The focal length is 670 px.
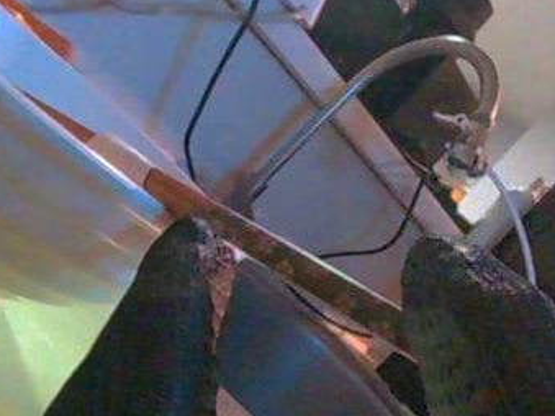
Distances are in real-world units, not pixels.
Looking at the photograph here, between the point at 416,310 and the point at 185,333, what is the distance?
0.036 meters

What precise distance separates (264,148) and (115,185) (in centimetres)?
63.4

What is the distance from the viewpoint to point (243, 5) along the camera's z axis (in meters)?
0.667

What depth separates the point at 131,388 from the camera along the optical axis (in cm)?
6.4

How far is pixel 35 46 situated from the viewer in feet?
0.822

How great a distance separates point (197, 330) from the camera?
7.4 centimetres

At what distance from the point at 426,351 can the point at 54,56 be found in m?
0.217

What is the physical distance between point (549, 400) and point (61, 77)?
0.233 metres

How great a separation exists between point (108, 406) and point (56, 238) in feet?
0.265

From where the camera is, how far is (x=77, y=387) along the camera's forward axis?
2.63 inches

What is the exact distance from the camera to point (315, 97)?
75.7 cm

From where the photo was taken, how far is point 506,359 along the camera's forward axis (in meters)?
0.070

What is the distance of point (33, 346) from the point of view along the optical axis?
0.590ft

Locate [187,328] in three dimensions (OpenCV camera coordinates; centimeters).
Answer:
(-1.0, 1.3, 7.3)

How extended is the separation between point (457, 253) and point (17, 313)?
142 millimetres

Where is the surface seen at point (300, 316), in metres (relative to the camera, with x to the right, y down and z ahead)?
(0.024, 0.126, 0.762)

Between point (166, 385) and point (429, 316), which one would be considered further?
point (429, 316)

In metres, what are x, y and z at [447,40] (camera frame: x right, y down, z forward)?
(0.176, -0.175, 0.697)

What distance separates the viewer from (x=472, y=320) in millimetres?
78

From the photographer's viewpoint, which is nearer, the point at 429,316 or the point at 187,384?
the point at 187,384
